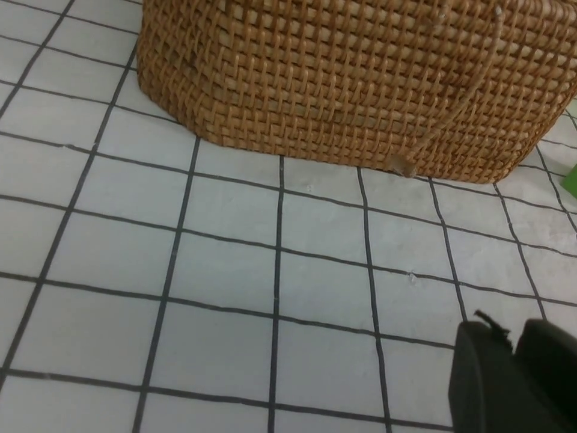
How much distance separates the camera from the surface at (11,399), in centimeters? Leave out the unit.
18.5
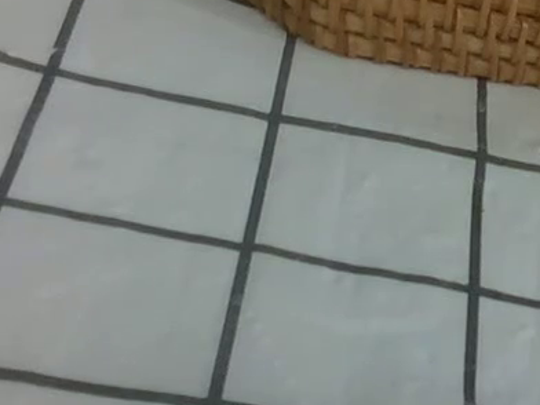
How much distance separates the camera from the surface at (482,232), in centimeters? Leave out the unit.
27.3
